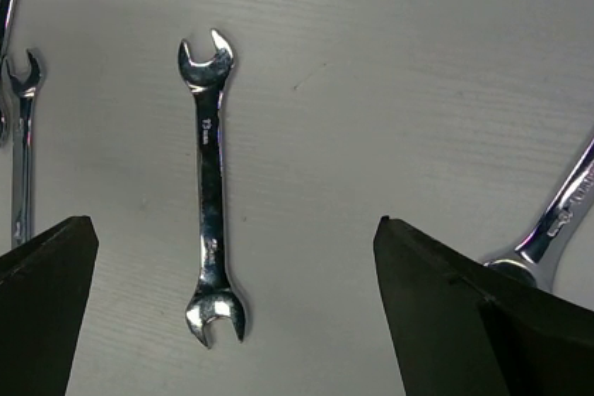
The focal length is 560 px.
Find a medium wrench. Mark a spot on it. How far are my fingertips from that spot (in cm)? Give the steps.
Where the fingertips would meet: pixel (231, 230), depth: about 14.9 cm
Medium wrench: pixel (210, 188), depth: about 27.7 cm
Forward = object depth - fingertip depth = 27.7 - 14.9 = 12.8 cm
Right of the fingertips: about -1.0 cm
Down from the fingertips: about -0.3 cm
Straight-line distance = sqrt(forward^2 + right^2 + down^2) = sqrt(12.8^2 + (-1.0)^2 + (-0.3)^2) = 12.8 cm
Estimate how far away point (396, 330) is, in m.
0.127
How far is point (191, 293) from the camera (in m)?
0.283
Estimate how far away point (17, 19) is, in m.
0.299
